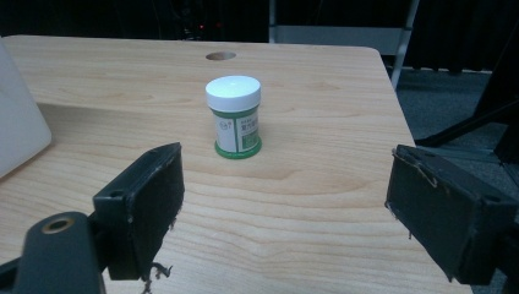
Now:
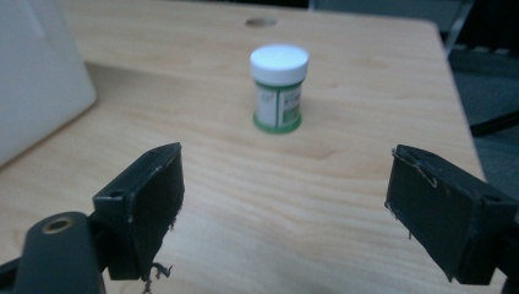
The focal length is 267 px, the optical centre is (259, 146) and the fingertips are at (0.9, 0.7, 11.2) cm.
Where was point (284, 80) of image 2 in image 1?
[238, 107]
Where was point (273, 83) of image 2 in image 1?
[228, 111]
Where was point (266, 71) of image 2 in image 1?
[221, 100]
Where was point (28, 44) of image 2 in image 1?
out of view
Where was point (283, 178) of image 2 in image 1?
[246, 201]
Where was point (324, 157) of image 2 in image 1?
[285, 177]
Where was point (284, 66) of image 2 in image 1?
[238, 94]
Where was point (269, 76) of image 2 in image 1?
[225, 104]
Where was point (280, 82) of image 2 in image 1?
[235, 109]
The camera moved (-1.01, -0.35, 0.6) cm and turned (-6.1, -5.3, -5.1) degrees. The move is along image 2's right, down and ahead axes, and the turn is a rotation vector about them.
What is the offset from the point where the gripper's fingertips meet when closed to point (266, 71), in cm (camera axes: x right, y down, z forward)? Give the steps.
In image 1: (221, 100)
Lens distortion: small
Corrected for the turn = (221, 100) rotated by (6.1, 5.3, 5.1) degrees = (251, 68)
Shift in x = 251 - 266 = -15 px
Pixels from centre = 251 - 259 = -8 px
Depth = (focal length · move right - pixels from centre · move ahead) / shift = (267 · (-1.01) - (-8) · 0.6) / (-15) = (-269.67 - (-4.8)) / (-15) = -264.87 / (-15) = 17.7 cm
Right of the camera = (x - centre x) · depth / focal length = (266 - 259) · 17.7 / 267 = 0.5 cm
Down from the camera = (y - centre y) · depth / focal length = (71 - 146) · 17.7 / 267 = -5.0 cm
Offset = (right, down, depth) - fingertips = (0.5, -5.0, 17.7) - (0.9, 0.7, 11.2) = (-0.4, -5.7, 6.5) cm
Between the fingers? no
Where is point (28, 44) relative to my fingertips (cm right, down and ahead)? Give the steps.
In image 1: out of view, so can't triangulate
Depth ≈ 18.0 cm
Right of the camera = (x - centre x) · depth / focal length = (28 - 259) · 18.0 / 267 = -15.6 cm
Down from the camera = (y - centre y) · depth / focal length = (44 - 146) · 18.0 / 267 = -6.9 cm
Offset = (right, down, depth) - fingertips = (-15.6, -6.9, 18.0) - (0.9, 0.7, 11.2) = (-16.5, -7.6, 6.8) cm
Between the fingers? no
